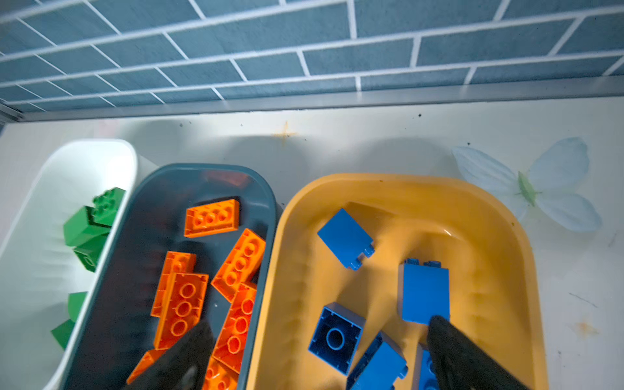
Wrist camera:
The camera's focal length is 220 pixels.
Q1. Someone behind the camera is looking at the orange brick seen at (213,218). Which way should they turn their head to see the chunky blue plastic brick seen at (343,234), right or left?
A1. right

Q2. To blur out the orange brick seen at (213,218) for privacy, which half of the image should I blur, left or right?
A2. left

